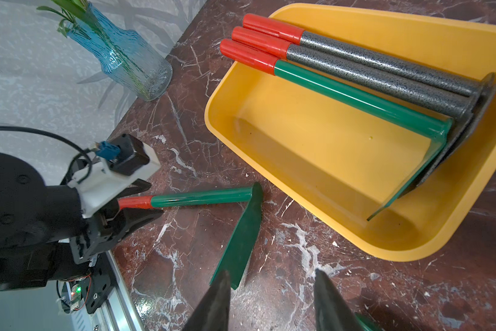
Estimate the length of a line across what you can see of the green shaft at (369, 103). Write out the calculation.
Actual size ~ 22.8 cm
Opposite edges: (274, 70), (447, 131)
Size in the image = sqrt((447 - 274)**2 + (131 - 70)**2) = 183 px
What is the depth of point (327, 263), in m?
0.261
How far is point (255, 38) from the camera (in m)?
0.325
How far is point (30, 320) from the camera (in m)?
0.463
